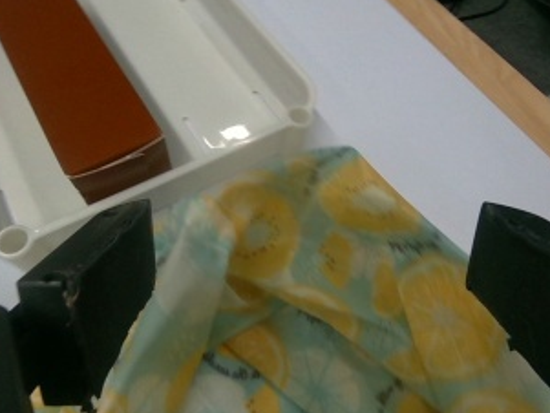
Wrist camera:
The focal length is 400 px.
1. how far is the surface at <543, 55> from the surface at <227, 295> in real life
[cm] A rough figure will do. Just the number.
159
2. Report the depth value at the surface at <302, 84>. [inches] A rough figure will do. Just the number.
10
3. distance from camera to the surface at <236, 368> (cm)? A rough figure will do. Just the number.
20
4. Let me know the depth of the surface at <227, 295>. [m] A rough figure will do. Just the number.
0.21
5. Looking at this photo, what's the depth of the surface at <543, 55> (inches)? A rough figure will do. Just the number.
53
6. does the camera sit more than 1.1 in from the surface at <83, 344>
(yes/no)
Yes
